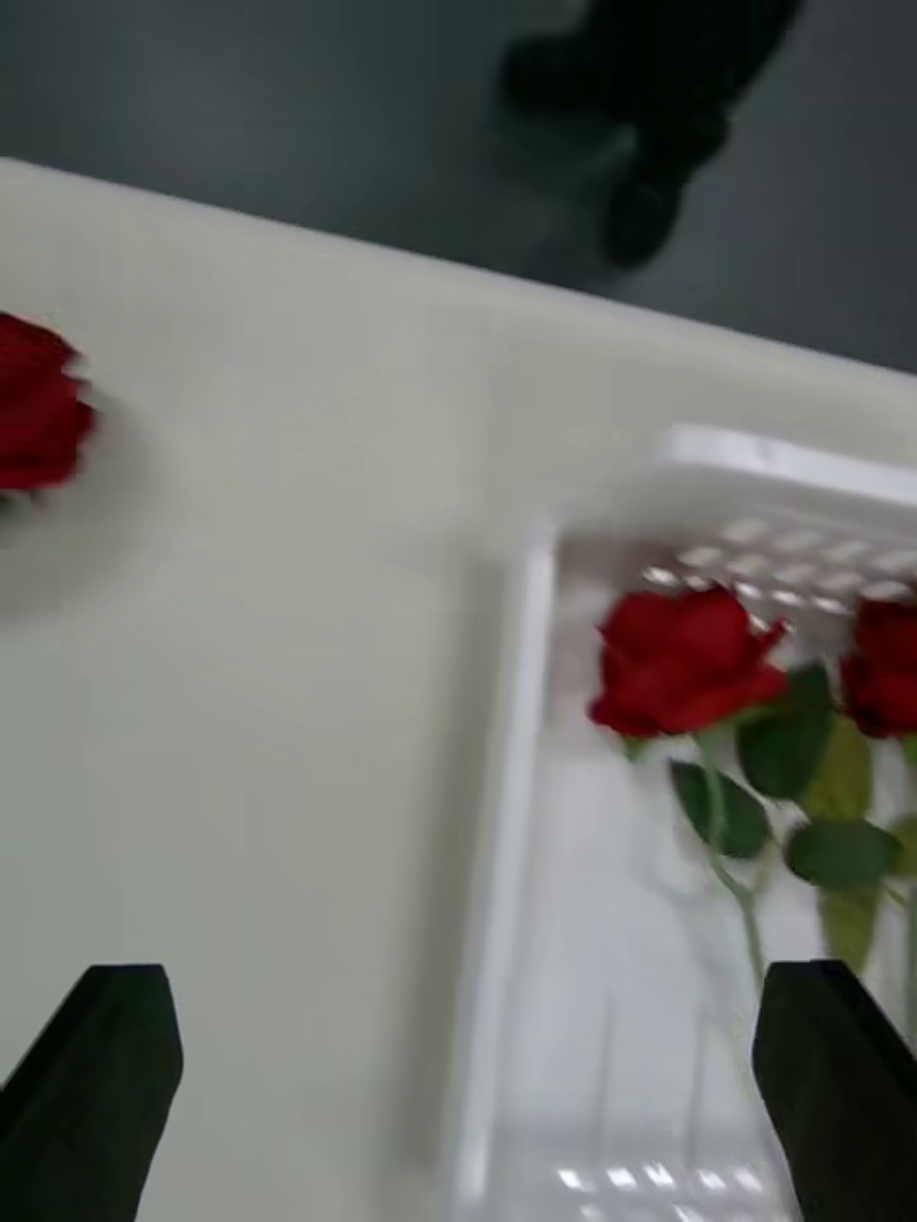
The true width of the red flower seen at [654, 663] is 7.0 centimetres.
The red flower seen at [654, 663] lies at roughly 32.0 centimetres from the camera.
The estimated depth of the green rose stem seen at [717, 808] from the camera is 34.3 centimetres.
